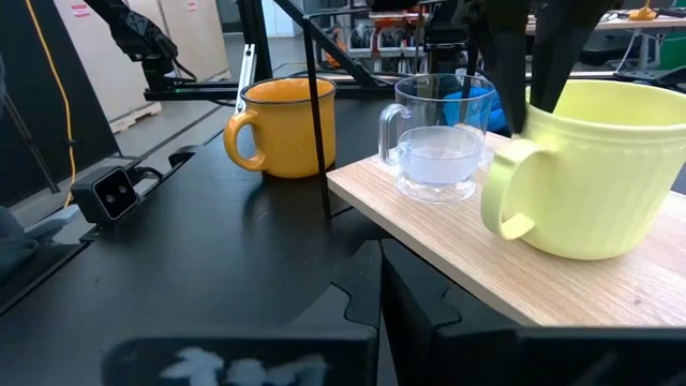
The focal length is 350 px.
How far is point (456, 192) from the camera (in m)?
0.269
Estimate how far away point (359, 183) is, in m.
0.302
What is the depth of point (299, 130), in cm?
37.1
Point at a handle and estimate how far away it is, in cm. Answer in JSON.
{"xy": [243, 118], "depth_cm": 36.2}
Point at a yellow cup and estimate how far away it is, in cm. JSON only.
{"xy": [582, 177], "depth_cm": 17.1}
